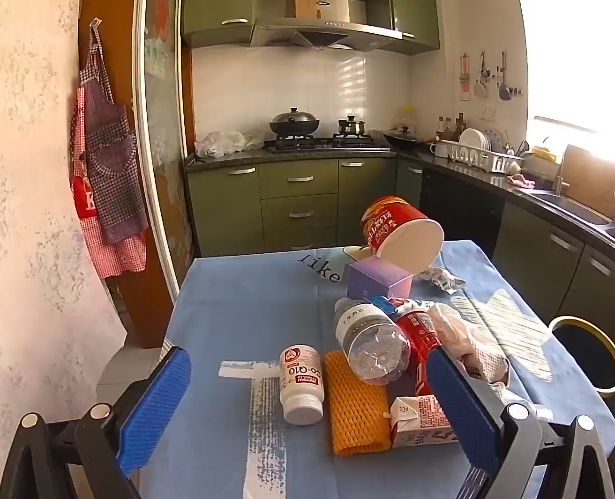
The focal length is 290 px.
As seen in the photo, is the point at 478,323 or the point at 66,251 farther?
the point at 66,251

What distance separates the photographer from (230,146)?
5.694ft

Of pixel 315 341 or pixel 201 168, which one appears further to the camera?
pixel 201 168

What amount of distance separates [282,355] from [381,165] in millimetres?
1613

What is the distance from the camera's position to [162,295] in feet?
3.668

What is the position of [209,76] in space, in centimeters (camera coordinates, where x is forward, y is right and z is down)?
(169.2, -67.6, -123.7)

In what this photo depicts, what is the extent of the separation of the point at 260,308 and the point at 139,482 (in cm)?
31.6

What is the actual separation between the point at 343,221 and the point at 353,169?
338mm

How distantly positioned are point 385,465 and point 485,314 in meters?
0.314

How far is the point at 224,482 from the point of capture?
19.8 centimetres

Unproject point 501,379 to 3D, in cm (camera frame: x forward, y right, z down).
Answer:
(26.6, 23.8, 15.3)

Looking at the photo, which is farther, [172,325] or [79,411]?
[79,411]

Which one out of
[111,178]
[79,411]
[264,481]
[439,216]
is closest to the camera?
[264,481]

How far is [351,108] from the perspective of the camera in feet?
6.633

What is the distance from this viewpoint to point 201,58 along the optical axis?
161.7cm

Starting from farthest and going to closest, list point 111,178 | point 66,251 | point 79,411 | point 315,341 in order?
point 111,178 > point 66,251 > point 79,411 > point 315,341

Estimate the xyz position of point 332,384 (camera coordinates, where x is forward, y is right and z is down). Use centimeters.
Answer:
(29.4, 2.8, 14.9)

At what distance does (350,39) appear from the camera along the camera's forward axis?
156.9 centimetres

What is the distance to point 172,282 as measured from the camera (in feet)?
3.436

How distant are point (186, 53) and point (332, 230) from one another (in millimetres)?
1585

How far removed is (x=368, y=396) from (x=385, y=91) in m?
2.326

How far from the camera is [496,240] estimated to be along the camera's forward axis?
1.022 metres

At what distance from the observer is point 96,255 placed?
0.901 meters
